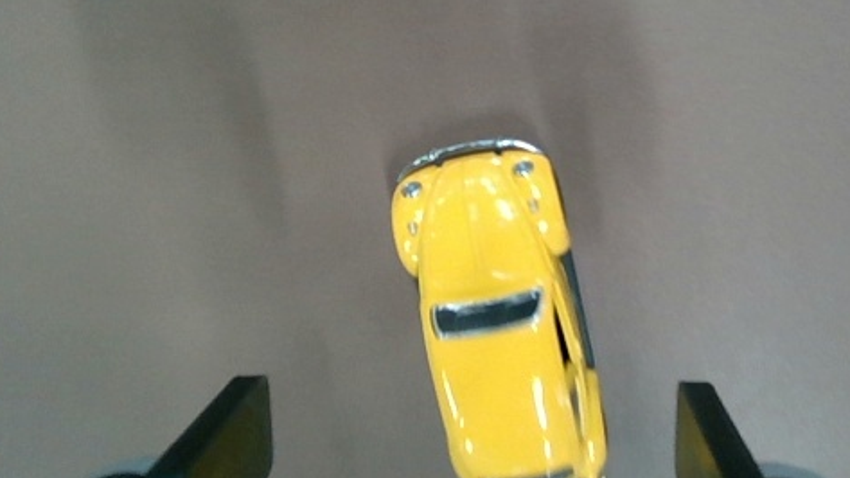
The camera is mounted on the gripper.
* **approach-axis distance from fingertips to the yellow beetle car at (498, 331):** 1.0 cm
